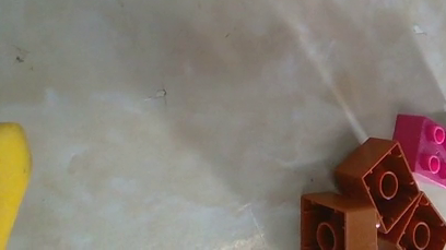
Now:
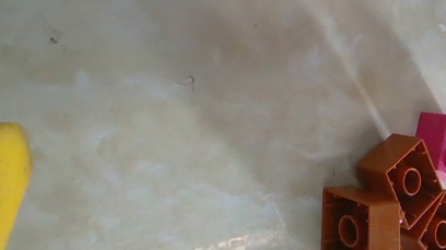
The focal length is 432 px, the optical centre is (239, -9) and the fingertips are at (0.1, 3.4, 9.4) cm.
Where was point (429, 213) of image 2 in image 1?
[406, 215]
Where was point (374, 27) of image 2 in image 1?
[348, 32]
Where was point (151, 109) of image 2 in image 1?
[123, 125]
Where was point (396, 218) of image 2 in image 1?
[372, 223]
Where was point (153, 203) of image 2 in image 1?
[127, 220]
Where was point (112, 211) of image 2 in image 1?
[83, 230]
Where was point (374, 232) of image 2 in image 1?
[351, 238]
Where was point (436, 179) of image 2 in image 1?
[413, 181]
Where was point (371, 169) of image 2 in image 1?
[347, 175]
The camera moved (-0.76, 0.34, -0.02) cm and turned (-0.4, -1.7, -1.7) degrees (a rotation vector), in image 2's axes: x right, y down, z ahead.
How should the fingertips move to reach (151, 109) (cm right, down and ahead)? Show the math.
Same point in image 1: (123, 125)
Lens distortion: small
Without the rotation = (123, 125) rotated by (0.4, 1.7, 1.7) degrees = (133, 117)
Parallax in x = 133 - 151 = -18 px
Pixels from centre = 133 - 239 = -106 px
Depth = (focal length * move right - pixels from centre * move ahead) / parallax = (432 * (-0.76) - (-106) * (-0.02)) / (-18) = (-328.32 - 2.12) / (-18) = -330.44 / (-18) = 18.4 cm
Right of the camera = (x - centre x) * depth / focal length = (151 - 239) * 18.4 / 432 = -3.7 cm
Down from the camera = (y - centre y) * depth / focal length = (109 - (-9)) * 18.4 / 432 = 5.0 cm
Offset = (right, down, depth) - fingertips = (-3.7, 5.0, 18.4) - (0.1, 3.4, 9.4) = (-3.8, 1.6, 9.0) cm
Between the fingers? no
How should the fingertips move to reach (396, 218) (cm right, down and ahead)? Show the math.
Same point in image 1: (372, 223)
Lens distortion: small
Without the rotation = (372, 223) rotated by (0.4, 1.7, 1.7) degrees = (379, 225)
Parallax in x = 379 - 396 = -17 px
Pixels from centre = 379 - 239 = 140 px
Depth = (focal length * move right - pixels from centre * move ahead) / parallax = (432 * (-0.76) - 140 * (-0.02)) / (-17) = (-328.32 - (-2.8)) / (-17) = -325.52 / (-17) = 19.1 cm
Right of the camera ≈ 7.0 cm
Down from the camera ≈ 10.2 cm
Offset = (right, down, depth) - fingertips = (7.0, 10.2, 19.1) - (0.1, 3.4, 9.4) = (6.9, 6.8, 9.7) cm
Between the fingers? no
